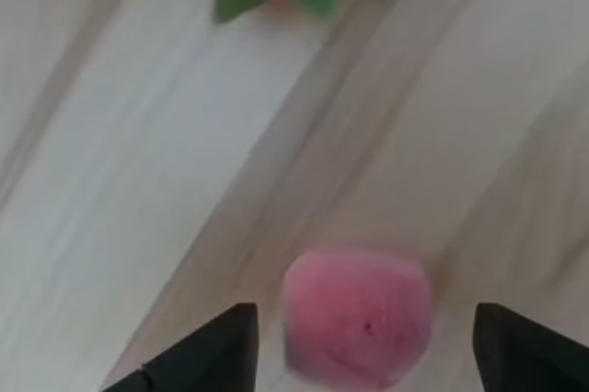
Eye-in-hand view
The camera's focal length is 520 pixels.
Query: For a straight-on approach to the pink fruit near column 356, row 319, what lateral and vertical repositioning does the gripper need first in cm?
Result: 0.3 centimetres left; 0.6 centimetres up.
